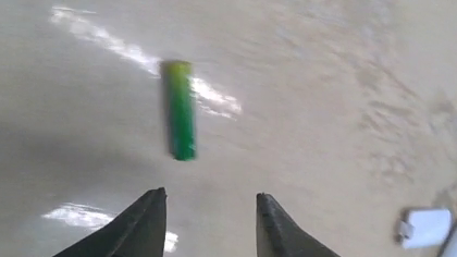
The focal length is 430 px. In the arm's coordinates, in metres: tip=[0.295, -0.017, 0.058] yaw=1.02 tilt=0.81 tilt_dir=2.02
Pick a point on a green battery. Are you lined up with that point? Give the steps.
Green battery: at (176, 72)
Going straight down, the gripper lands at: (158, 166)
Offset right in the picture ≈ 0.008 m
Offset up in the picture ≈ 0.042 m
Picture right, in the arm's axes = (cos(yaw), sin(yaw)) = (cos(1.02), sin(1.02)) = (0.523, 0.852)
Picture up, in the arm's axes = (-sin(yaw), cos(yaw)) = (-0.852, 0.523)
Move = offset right × picture right + offset up × picture up = 0.008 × (0.523, 0.852) + 0.042 × (-0.852, 0.523) = (-0.032, 0.029) m
New position = tip + move = (0.295, -0.017) + (-0.032, 0.029) = (0.263, 0.012) m
Distance to move = √((-0.032)² + 0.029²) = 0.043 m
Lined up (within 0.02 m)? 0.043 ≥ 0.02, so no
